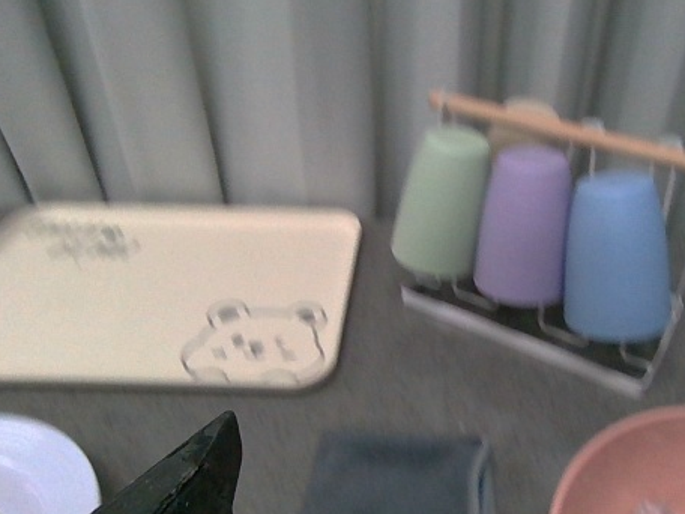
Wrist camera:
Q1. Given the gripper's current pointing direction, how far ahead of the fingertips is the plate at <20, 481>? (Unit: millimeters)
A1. 188 millimeters

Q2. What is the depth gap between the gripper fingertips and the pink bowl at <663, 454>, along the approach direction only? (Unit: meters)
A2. 0.170 meters

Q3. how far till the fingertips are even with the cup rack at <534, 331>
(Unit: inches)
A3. 14.1 inches

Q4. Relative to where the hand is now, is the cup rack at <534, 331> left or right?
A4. Right

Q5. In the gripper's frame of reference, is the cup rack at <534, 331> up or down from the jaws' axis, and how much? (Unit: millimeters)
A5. Down by 220 millimeters

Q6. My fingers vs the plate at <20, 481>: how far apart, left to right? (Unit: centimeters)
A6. Left by 26.6 centimeters

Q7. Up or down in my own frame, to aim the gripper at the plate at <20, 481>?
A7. Down

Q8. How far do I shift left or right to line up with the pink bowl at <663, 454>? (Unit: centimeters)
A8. Right by 12.5 centimeters

